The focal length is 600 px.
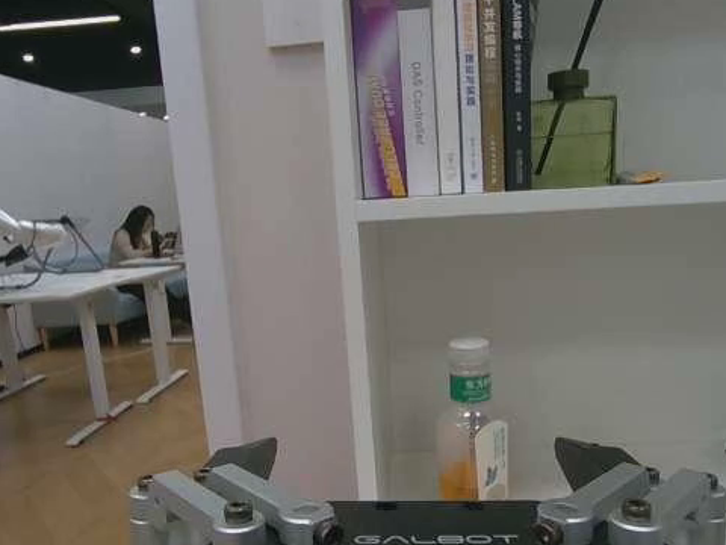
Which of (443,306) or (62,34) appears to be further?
(62,34)

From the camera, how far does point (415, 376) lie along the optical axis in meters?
0.790

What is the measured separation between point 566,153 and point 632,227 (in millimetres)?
185

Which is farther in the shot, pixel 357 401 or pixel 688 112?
pixel 688 112

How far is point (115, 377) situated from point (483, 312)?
3738 millimetres

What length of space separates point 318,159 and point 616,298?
1.377 feet

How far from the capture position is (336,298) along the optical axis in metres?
0.793

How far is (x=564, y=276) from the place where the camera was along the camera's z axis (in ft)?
2.467

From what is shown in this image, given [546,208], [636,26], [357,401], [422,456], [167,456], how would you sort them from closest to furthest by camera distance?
[546,208] → [357,401] → [636,26] → [422,456] → [167,456]

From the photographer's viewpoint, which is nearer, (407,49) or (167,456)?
(407,49)

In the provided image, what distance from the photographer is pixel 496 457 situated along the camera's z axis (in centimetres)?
56.7

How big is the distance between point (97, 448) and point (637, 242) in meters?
2.762

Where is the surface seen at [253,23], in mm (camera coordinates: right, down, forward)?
(-134, -306, 760)

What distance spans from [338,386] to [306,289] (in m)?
0.140

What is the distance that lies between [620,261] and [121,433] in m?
2.844

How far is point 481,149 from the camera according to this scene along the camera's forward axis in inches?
22.13

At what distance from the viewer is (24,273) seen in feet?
11.415

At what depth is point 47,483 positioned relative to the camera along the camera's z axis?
2485 mm

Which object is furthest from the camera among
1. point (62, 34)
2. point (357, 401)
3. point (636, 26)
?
point (62, 34)

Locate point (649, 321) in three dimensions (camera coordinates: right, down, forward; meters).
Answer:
(0.368, 0.063, 0.748)

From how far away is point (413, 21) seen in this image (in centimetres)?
55.7

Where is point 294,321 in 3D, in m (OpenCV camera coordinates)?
(-0.092, 0.067, 0.806)

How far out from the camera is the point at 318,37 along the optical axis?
29.41 inches
